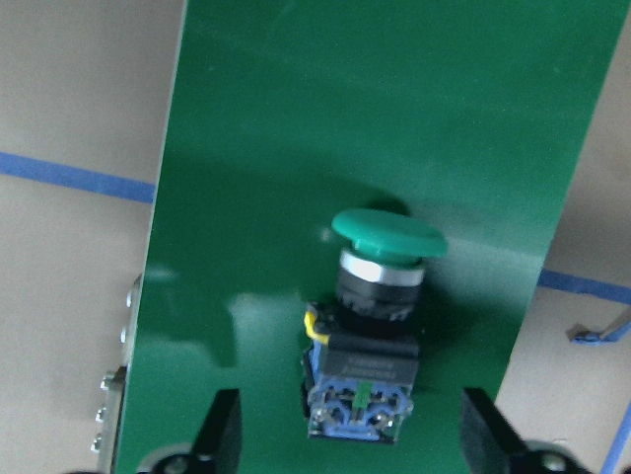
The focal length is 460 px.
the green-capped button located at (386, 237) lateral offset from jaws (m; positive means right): +0.011
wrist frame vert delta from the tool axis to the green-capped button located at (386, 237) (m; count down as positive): -0.059
